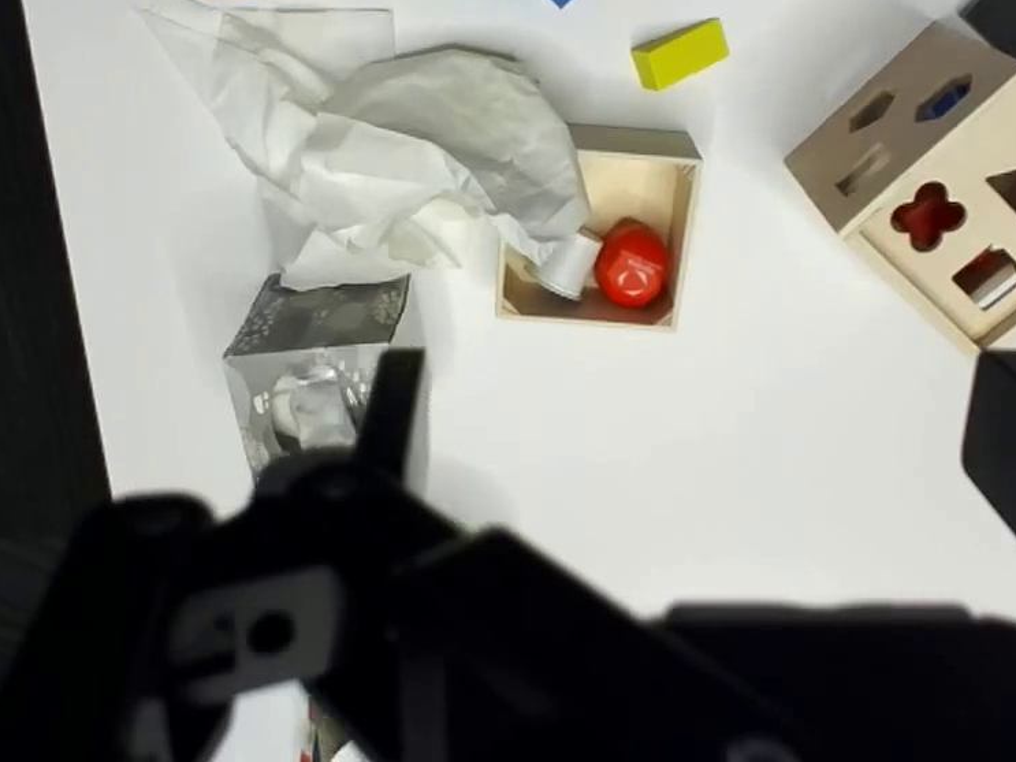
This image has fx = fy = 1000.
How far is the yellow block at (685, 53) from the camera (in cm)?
68.1
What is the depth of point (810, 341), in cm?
78.7
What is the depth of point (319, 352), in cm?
65.1
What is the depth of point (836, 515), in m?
0.85
